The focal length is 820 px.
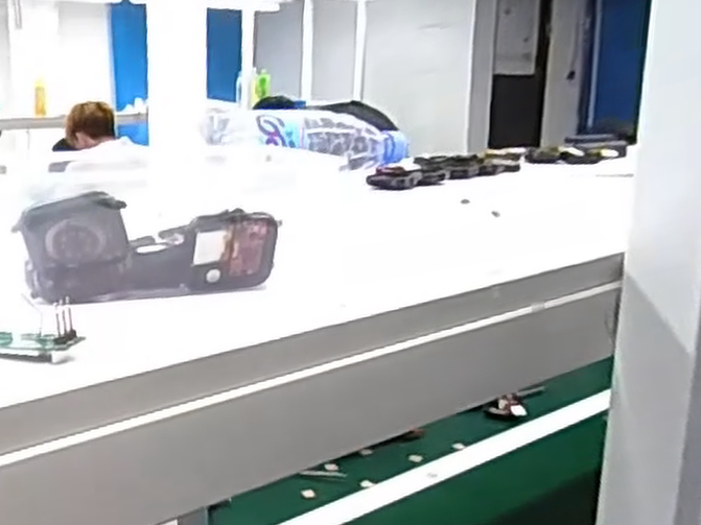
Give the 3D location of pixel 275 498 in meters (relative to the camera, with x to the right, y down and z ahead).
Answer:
(-0.100, 0.300, 1.050)

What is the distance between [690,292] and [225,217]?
9.44 inches

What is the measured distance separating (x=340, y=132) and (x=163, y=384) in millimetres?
498

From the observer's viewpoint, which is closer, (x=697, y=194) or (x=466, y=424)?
(x=697, y=194)

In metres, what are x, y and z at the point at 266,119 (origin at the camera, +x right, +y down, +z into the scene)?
(-0.075, -0.121, 0.704)

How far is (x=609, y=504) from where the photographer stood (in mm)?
504

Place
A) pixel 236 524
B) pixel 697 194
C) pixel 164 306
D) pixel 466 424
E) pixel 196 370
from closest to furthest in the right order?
pixel 196 370
pixel 164 306
pixel 697 194
pixel 236 524
pixel 466 424

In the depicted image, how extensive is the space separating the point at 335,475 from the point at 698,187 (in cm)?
77.3

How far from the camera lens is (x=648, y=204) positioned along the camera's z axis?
0.47 meters

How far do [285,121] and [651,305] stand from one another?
34.7 cm

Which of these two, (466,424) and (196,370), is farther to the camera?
(466,424)

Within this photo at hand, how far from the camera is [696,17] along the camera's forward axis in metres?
0.44

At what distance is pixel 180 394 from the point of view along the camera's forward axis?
27.5 centimetres

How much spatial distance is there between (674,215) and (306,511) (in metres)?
0.72

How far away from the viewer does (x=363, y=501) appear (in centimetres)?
106.7

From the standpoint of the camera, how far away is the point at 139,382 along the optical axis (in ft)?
0.88

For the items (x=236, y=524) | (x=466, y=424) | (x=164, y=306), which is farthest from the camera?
(x=466, y=424)

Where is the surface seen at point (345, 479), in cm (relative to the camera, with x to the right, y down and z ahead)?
(-1.5, 28.9, 111.8)

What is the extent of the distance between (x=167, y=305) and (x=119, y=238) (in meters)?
0.04

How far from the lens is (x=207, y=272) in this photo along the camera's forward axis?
0.37m

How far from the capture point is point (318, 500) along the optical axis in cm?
107.2

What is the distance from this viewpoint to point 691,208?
17.71 inches
